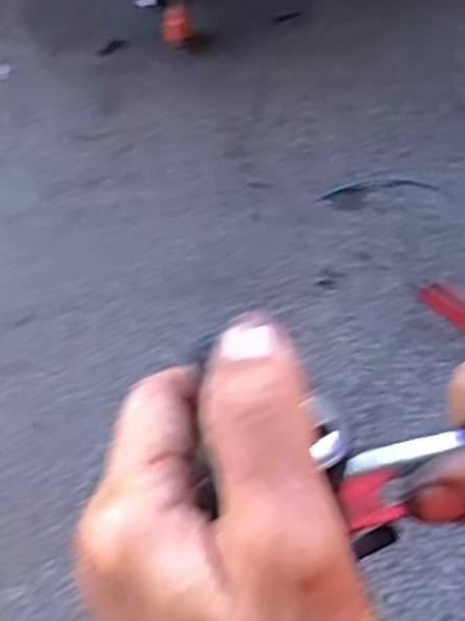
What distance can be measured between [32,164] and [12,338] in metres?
0.19

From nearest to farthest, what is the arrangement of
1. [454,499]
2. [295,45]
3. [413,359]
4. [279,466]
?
[279,466] → [454,499] → [413,359] → [295,45]

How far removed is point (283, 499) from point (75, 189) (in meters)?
0.69

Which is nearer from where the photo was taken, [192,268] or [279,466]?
[279,466]

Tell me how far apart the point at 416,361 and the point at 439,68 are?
29.6 cm

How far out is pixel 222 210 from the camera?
784 mm

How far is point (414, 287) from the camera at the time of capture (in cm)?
74.7

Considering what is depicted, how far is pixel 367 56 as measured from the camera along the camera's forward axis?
0.79 m

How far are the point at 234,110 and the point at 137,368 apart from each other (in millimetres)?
273

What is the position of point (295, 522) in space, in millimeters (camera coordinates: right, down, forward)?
(13, 44, 173)

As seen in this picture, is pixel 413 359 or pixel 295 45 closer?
pixel 413 359

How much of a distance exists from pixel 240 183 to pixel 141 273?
0.13 metres

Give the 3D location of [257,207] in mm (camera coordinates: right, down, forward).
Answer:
(25, -101, 779)

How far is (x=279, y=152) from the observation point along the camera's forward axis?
0.79 m

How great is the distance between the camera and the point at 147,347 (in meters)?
0.77

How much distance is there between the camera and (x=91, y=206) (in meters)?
0.82

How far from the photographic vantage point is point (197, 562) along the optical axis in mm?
184

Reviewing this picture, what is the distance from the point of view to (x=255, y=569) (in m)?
0.17

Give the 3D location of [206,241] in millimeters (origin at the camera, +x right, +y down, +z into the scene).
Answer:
(-26, -68, 781)

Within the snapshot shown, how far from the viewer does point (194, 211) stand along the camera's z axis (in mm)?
790

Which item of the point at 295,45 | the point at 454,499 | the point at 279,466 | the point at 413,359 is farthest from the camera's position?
the point at 295,45

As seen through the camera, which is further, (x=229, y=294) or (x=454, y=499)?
(x=229, y=294)
